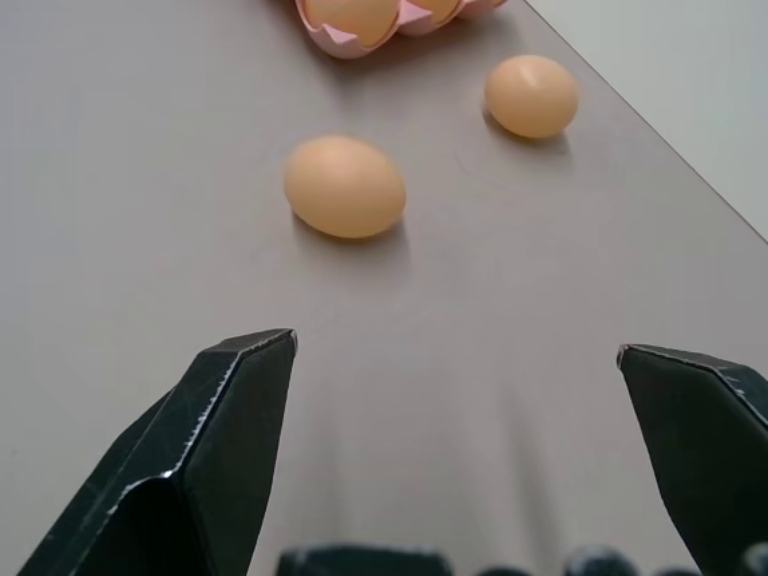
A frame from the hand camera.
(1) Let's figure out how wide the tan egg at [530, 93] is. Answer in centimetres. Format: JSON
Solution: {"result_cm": 4.6}
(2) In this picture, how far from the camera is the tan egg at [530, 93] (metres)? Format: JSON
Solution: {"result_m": 0.258}
